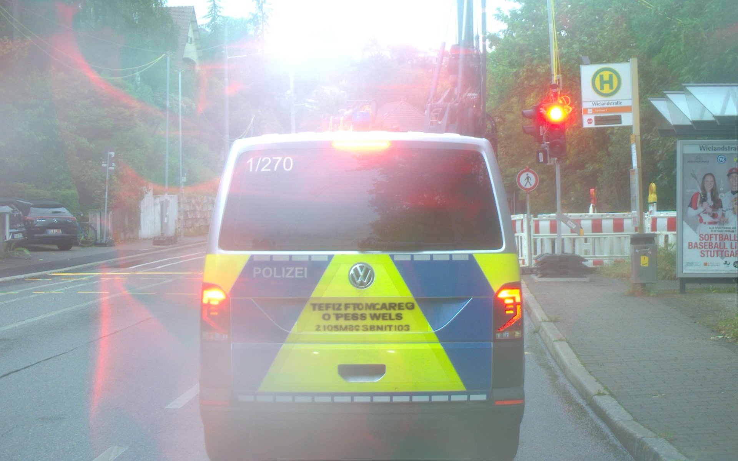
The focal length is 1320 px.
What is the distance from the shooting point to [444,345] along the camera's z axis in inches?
275

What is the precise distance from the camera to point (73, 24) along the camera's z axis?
160 ft

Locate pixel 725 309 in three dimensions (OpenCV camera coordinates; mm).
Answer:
(4567, 1052, 16772)

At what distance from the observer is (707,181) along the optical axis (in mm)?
18956

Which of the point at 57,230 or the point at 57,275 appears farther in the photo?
the point at 57,230

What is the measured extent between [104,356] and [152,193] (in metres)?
32.2

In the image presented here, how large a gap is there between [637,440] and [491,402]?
5.80 ft

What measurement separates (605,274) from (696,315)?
26.4ft

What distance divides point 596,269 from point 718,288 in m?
3.81

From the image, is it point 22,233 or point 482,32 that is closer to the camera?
point 22,233

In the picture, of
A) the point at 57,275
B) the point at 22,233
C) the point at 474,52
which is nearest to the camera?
the point at 57,275

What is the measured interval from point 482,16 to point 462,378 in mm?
52095

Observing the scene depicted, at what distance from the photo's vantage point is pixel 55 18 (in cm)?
4533

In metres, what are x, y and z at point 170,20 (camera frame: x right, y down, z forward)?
(-9.36, -9.73, 62.92)

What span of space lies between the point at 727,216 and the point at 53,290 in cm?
1092

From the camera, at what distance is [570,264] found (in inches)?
948

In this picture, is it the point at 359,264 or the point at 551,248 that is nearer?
the point at 359,264

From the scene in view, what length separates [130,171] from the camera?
144 ft

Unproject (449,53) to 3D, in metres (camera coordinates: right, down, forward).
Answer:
(3.64, -7.45, 57.44)

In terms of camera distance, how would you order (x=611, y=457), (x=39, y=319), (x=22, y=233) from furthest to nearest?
(x=22, y=233), (x=39, y=319), (x=611, y=457)

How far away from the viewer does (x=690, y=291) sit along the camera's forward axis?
19.4 meters

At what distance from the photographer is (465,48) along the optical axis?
2268 inches

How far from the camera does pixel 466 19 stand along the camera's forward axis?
57.6 metres
